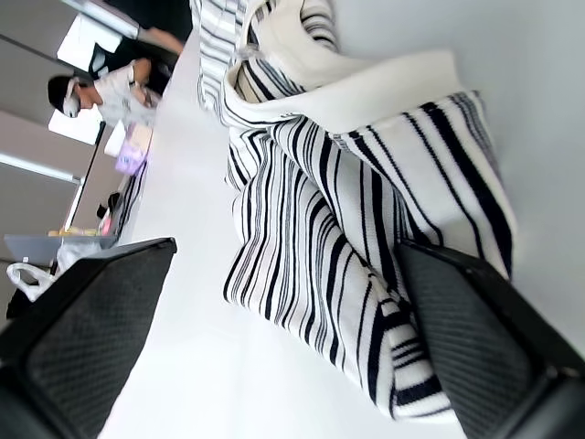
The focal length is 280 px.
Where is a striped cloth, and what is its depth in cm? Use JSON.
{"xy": [347, 275], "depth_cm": 10.2}
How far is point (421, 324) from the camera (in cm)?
7.9
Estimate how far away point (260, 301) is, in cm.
13.4
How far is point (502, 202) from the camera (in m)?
0.073
